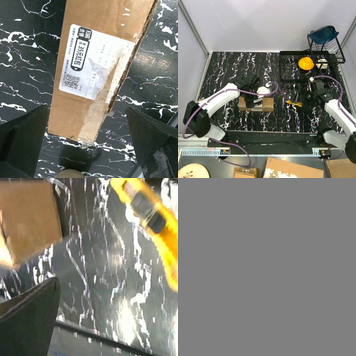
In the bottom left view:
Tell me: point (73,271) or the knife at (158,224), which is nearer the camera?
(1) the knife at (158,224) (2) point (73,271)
1
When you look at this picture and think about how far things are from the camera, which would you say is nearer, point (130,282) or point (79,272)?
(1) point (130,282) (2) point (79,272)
1
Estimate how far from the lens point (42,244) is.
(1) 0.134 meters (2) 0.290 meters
2
